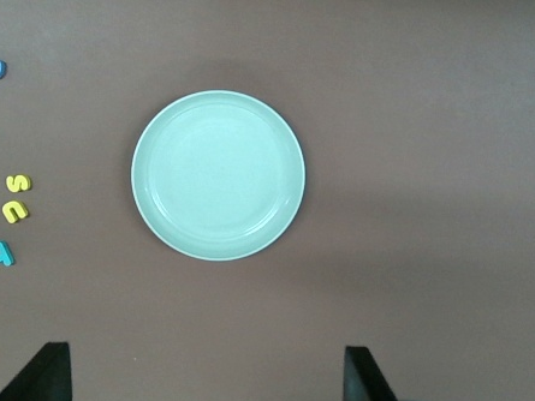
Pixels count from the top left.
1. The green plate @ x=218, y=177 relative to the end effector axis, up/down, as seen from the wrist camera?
0.026 meters up.
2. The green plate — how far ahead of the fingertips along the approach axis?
0.397 meters.
